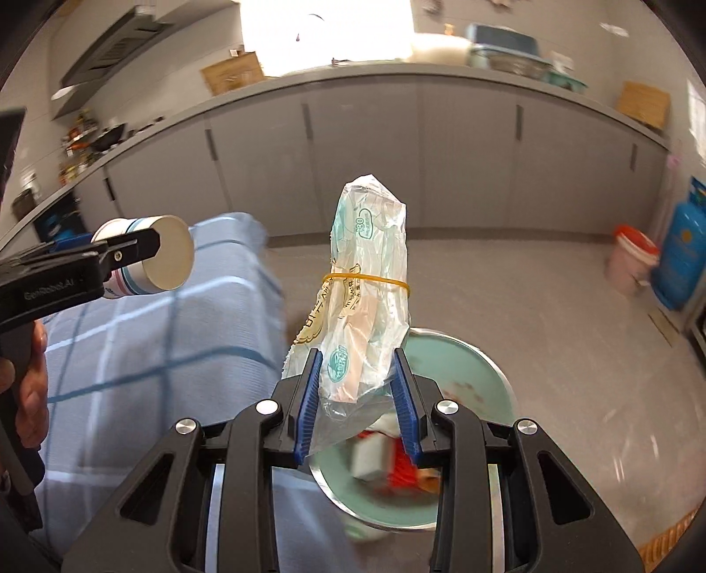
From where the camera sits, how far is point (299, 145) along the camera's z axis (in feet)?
3.108

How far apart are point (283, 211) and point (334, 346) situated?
3.729 ft

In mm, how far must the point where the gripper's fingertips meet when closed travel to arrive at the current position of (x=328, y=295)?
37

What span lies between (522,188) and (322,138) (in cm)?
87.7

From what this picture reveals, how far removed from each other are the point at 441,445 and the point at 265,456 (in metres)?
0.047

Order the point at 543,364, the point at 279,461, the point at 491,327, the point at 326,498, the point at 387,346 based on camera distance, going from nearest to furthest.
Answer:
the point at 279,461 < the point at 387,346 < the point at 326,498 < the point at 543,364 < the point at 491,327

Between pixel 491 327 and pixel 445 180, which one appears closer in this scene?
pixel 491 327

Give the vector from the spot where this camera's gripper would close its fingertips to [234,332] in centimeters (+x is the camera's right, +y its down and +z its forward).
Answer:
(-10.7, 0.2, 9.5)

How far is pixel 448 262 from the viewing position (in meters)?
1.083

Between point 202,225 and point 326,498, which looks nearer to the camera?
point 326,498

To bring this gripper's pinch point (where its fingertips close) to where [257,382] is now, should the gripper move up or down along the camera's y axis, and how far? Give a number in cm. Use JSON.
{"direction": "down", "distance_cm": 3.7}

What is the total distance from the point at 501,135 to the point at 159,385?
1.219 meters

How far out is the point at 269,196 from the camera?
1.100 metres

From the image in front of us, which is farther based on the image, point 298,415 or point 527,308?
point 527,308

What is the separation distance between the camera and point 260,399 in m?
0.184

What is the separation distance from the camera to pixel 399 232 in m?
0.147

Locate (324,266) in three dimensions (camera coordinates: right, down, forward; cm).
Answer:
(-12.3, -9.9, 115.4)

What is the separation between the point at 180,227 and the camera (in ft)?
0.510

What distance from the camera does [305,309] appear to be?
0.974 meters

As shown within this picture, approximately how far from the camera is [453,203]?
1.071 meters

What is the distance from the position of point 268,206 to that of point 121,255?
111.6 centimetres

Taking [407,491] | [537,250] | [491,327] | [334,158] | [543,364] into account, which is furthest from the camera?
[537,250]

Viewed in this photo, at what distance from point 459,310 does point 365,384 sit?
85.6 centimetres

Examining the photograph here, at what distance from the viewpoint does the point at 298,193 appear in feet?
3.565

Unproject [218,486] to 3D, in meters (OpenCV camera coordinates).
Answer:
(-0.078, 0.114, 0.112)

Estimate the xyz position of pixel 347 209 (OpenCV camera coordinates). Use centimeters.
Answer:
(-0.4, -4.6, 15.2)

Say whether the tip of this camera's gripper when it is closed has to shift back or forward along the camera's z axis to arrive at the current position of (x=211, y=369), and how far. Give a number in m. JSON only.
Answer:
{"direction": "forward", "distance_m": 0.062}
